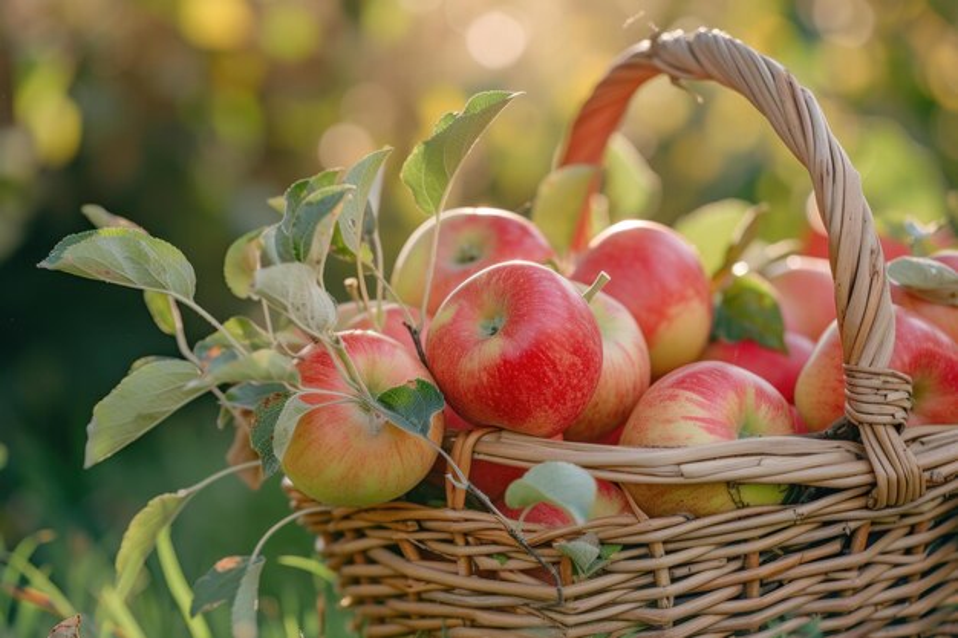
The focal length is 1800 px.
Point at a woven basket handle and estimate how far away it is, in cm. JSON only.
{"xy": [834, 208], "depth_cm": 77.5}
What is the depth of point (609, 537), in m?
0.761
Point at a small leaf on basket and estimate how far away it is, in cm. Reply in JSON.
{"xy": [124, 260], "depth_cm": 72.7}
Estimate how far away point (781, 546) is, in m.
0.782
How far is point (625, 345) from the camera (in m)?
0.837
